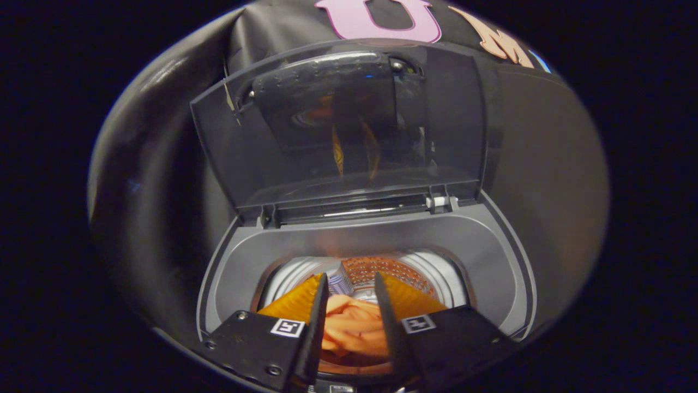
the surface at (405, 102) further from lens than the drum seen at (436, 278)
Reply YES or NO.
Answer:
NO.
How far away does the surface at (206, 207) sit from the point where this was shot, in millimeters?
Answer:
About 272 millimeters.
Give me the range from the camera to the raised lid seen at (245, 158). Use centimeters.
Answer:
About 18.0 centimeters.
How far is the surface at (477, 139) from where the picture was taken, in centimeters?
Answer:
About 15.6 centimeters.
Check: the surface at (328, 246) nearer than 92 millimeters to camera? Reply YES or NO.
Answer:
NO.
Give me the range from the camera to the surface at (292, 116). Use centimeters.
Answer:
About 15.1 centimeters.
